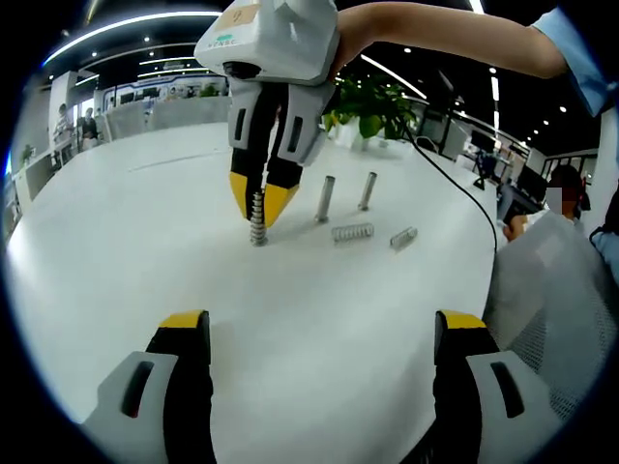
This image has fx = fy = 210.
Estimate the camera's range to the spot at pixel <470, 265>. 23.7 cm or so.
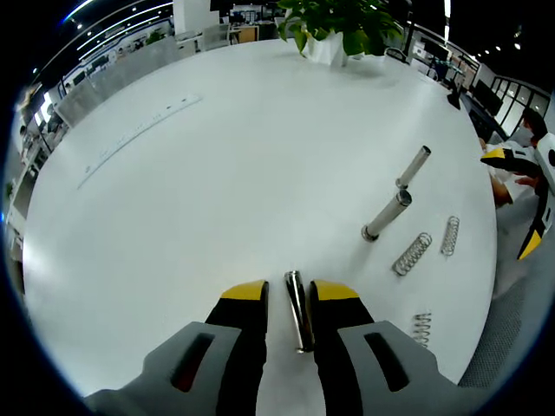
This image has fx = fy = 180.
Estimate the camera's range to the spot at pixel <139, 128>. 24.0 cm or so.
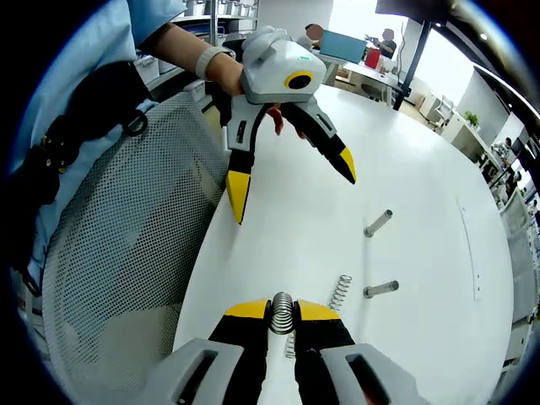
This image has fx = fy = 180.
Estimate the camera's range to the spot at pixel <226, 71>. 15.5 cm or so.
